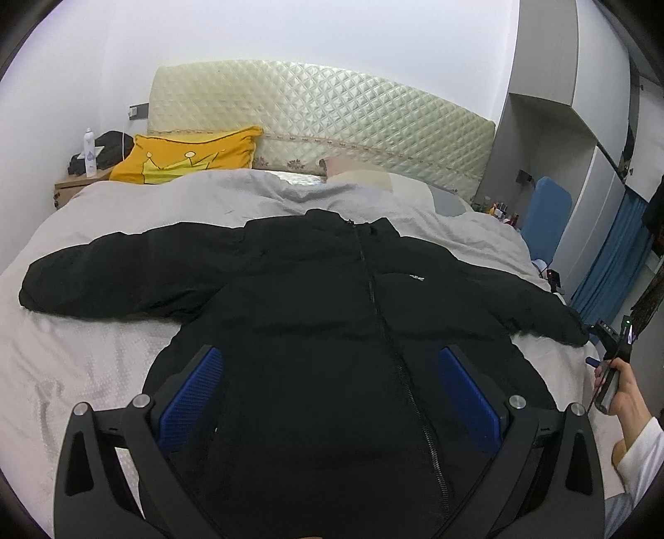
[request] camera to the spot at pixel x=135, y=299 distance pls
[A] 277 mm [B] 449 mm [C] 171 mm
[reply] [A] 277 mm
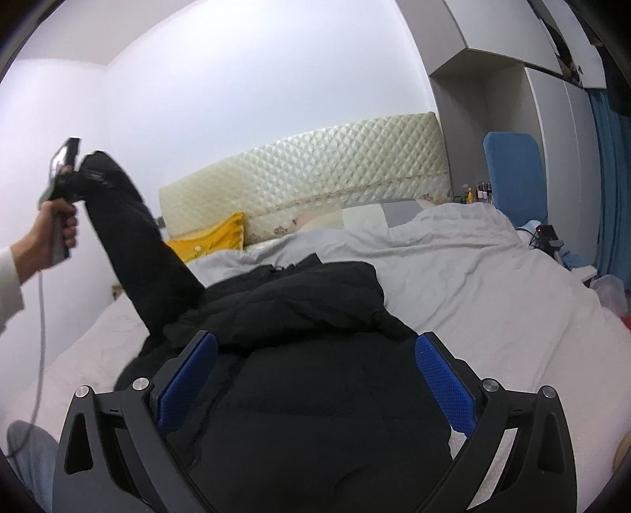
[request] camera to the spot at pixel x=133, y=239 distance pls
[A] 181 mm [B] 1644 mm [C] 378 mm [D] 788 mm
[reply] [C] 378 mm
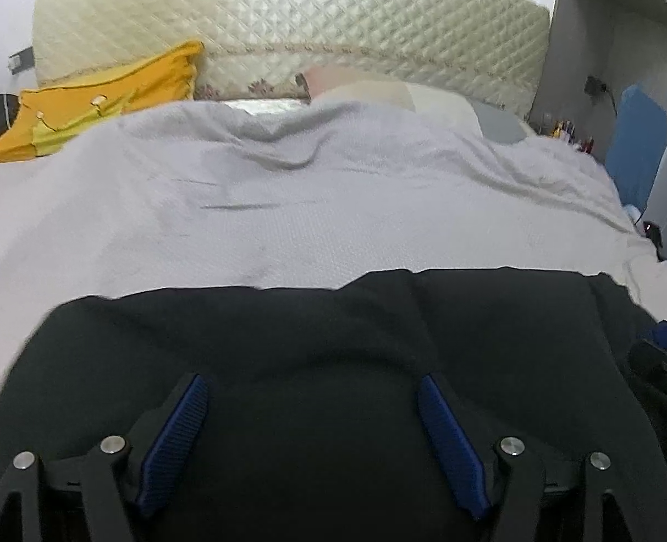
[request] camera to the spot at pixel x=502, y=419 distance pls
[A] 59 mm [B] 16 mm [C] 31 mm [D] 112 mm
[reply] [D] 112 mm
